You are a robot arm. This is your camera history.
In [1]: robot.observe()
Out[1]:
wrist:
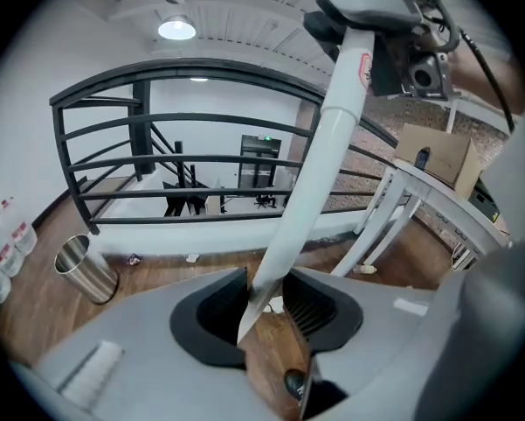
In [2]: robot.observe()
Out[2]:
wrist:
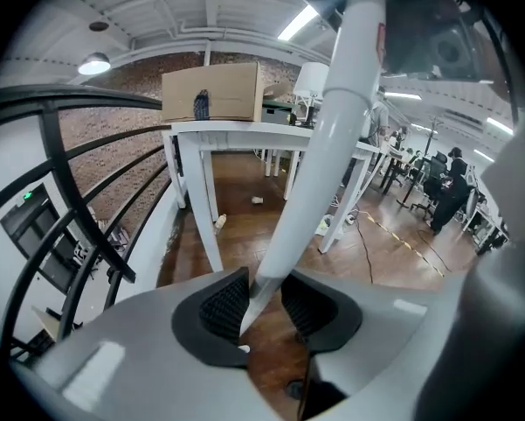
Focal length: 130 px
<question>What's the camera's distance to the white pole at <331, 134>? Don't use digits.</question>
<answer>Six centimetres</answer>
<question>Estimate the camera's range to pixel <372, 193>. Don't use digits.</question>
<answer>One hundred ninety-six centimetres</answer>
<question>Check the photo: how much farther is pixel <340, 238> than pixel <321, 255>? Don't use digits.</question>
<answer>Fourteen centimetres</answer>
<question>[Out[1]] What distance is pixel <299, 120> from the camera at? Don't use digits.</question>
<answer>Five hundred twenty-four centimetres</answer>
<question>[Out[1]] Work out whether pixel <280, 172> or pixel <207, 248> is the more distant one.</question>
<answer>Pixel <280, 172></answer>
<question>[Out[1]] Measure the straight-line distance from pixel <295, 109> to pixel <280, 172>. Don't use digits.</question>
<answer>Three hundred eighteen centimetres</answer>
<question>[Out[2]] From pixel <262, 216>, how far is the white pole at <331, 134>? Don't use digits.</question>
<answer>One hundred sixteen centimetres</answer>
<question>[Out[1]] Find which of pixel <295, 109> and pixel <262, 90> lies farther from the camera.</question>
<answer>Pixel <295, 109></answer>
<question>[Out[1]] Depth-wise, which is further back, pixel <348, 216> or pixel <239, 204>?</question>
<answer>Pixel <239, 204></answer>
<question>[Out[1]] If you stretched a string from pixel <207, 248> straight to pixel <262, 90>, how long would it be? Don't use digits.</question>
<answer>Six hundred sixteen centimetres</answer>
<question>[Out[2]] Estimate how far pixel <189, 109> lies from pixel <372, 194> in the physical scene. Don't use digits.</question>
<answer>Two hundred seventy-two centimetres</answer>
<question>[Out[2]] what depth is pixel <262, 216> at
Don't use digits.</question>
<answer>One hundred twenty-two centimetres</answer>
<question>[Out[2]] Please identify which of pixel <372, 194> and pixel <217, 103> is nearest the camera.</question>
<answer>Pixel <217, 103></answer>
